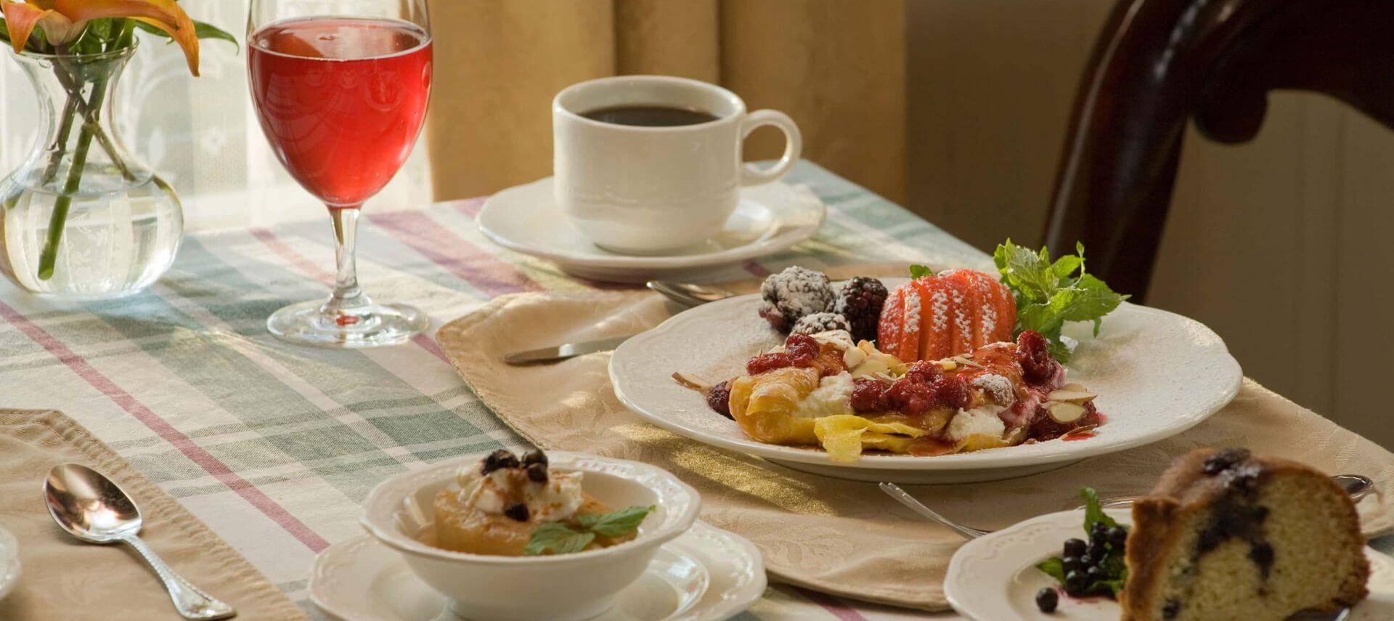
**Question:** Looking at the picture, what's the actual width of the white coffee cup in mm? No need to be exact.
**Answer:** 115 mm or so.

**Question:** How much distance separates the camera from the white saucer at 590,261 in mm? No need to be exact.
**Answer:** Estimated at 1111 mm.

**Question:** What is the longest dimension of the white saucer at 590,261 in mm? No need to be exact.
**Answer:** It's about 165 mm long.

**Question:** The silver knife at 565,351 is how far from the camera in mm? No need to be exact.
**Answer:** It's about 1004 mm away.

